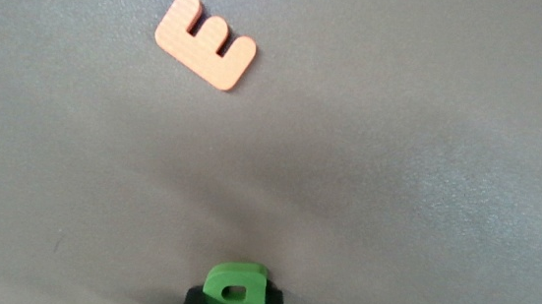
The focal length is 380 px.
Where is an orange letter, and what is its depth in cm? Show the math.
Position in the image: (205, 39)
Edge pixels: (166, 13), (244, 71)
Size in pixels = √((244 - 166)² + (71 - 13)²) = 97 px
Actual size ≈ 3.2 cm
Distance from the camera = focal length × actual size / size in pixels = 380 × 3.2 / 97 = 12.5 cm
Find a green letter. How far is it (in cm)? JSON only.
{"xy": [233, 299], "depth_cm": 15.4}
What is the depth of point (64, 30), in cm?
13.4
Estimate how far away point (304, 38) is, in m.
0.136
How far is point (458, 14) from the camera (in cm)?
13.4
